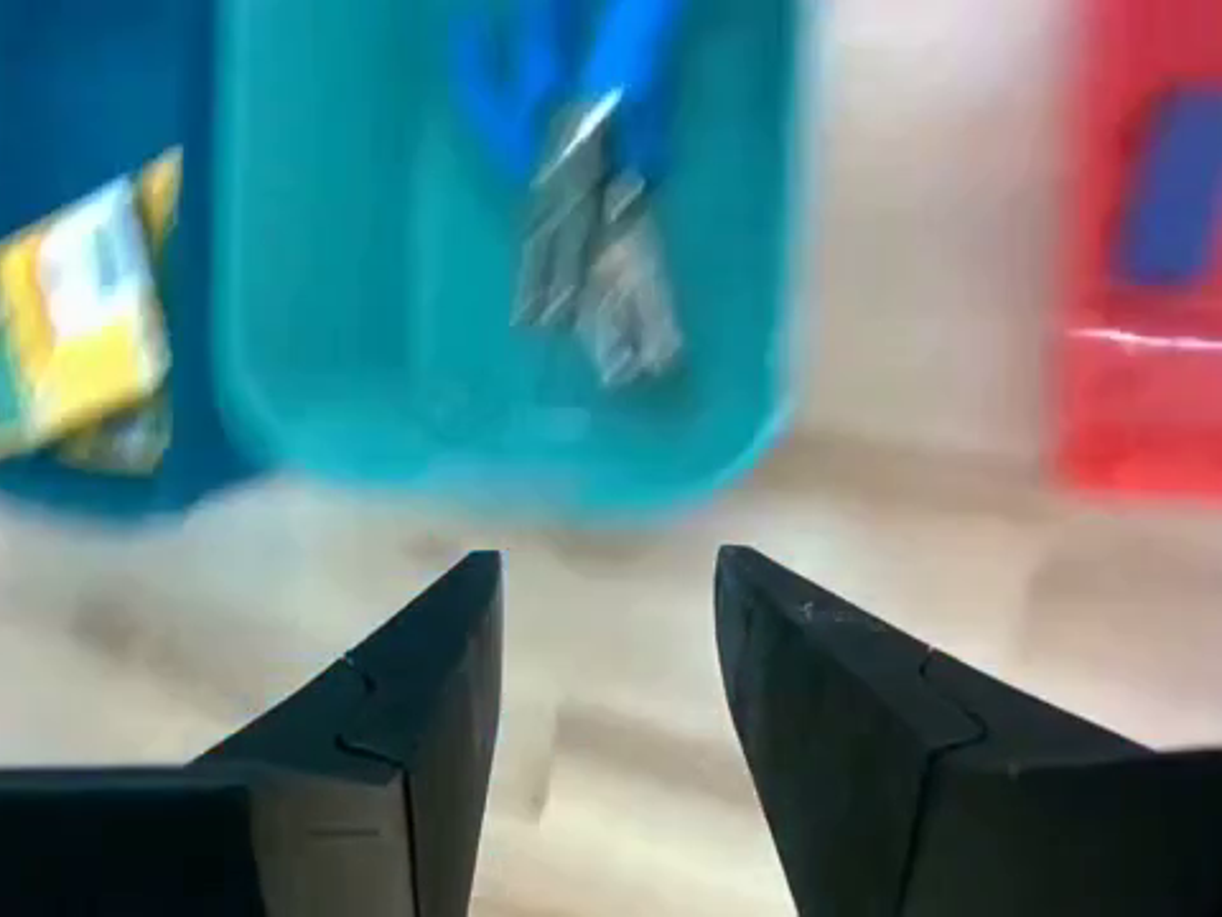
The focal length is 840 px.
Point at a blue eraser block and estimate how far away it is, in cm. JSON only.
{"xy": [1192, 156], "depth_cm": 20.4}
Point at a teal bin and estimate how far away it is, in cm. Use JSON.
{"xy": [388, 390], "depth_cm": 27.2}
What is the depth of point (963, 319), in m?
0.229
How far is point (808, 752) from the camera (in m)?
0.082
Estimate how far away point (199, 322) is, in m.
0.251
